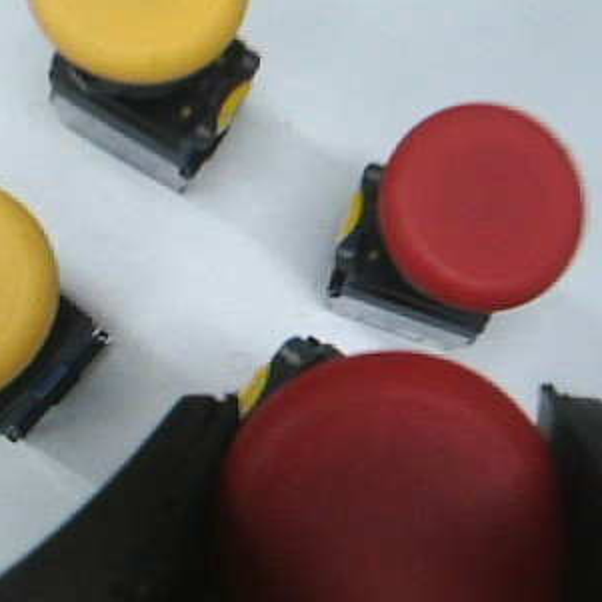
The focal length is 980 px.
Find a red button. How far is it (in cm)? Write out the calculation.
Position in the image: (391, 543)
Edges: (217, 547), (563, 547)
Apparent span = 563 − 217 = 346 px
Actual span ≈ 3.3 cm
Distance = focal length × actual span / apparent span = 980 × 3.3 / 346 = 9.3 cm
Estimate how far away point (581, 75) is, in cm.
27.1
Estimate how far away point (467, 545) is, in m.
0.100
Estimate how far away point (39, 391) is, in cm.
19.9
